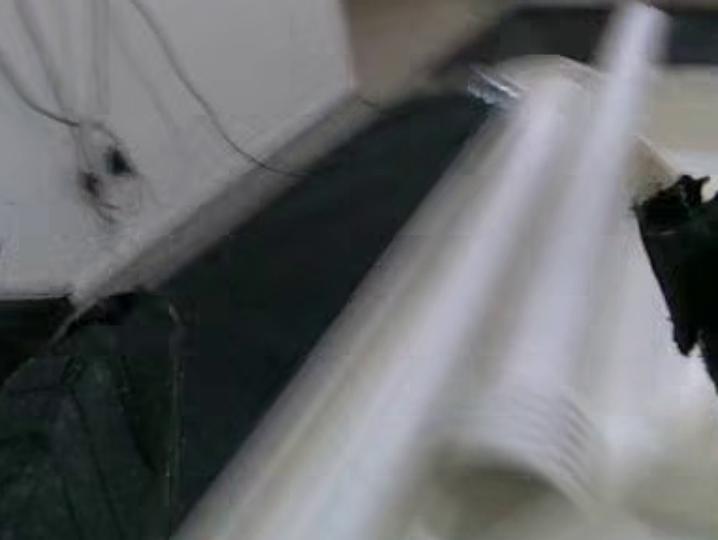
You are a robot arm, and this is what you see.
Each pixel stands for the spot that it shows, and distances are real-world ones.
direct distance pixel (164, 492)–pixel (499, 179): 28 cm
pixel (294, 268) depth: 38 cm
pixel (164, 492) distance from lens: 9 cm
